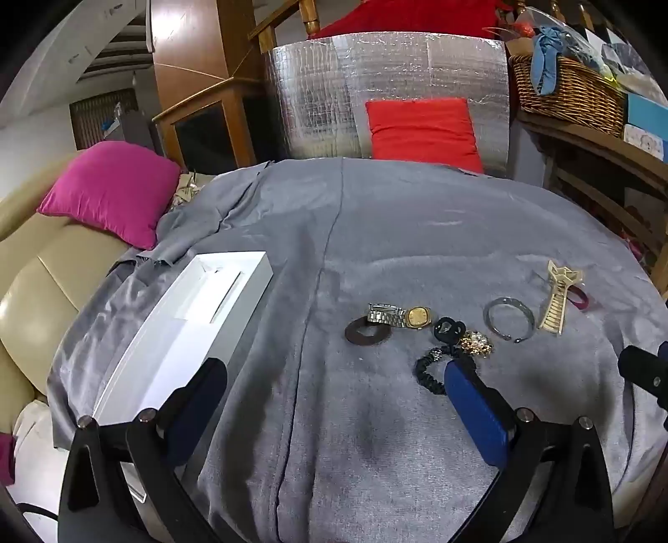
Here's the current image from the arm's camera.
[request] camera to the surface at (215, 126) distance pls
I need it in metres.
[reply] ~0.792 m.
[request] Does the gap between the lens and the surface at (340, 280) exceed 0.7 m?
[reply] No.
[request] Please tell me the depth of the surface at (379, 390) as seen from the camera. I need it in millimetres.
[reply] ~213 mm.
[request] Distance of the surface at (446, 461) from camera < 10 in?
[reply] Yes.
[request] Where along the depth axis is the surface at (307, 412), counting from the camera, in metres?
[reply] ~0.205 m.
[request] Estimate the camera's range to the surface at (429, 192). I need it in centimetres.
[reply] ~56.9 cm.
